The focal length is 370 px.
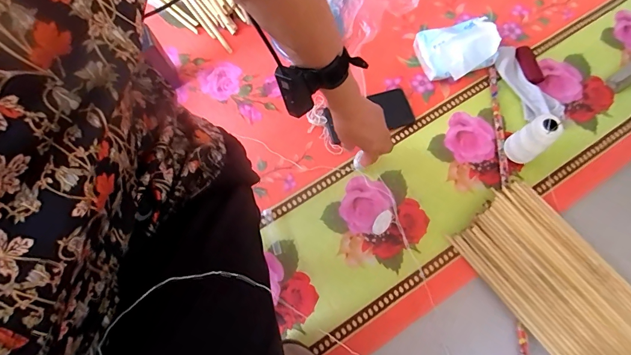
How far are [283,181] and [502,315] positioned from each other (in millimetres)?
424

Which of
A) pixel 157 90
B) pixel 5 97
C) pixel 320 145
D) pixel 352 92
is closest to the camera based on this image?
pixel 5 97

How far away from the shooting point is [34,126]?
0.543 feet

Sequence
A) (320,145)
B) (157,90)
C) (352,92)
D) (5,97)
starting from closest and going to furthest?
1. (5,97)
2. (157,90)
3. (352,92)
4. (320,145)

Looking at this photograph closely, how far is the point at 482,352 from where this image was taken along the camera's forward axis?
0.584 metres

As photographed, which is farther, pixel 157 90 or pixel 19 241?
pixel 157 90

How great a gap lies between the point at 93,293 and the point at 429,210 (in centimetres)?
53.6

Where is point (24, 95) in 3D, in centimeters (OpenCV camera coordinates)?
(-12.0, -3.4, 15.8)

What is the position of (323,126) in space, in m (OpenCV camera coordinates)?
(0.017, -0.097, 0.703)

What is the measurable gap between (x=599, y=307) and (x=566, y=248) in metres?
0.094

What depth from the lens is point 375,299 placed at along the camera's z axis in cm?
61.0

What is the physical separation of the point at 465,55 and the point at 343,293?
1.646ft

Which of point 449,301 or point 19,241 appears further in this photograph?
point 449,301

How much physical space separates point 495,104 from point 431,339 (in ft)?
1.475

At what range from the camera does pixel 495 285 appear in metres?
0.591

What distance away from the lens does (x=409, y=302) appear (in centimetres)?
60.7

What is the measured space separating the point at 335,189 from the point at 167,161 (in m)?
0.377

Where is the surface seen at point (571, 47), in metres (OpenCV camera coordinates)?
(0.534, -0.271, 0.744)

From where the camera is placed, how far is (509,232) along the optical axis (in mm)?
604

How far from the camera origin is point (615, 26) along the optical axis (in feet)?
2.496

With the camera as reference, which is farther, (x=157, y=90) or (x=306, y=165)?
(x=306, y=165)

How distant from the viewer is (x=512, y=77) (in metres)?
0.719

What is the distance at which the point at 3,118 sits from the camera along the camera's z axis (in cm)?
15.7
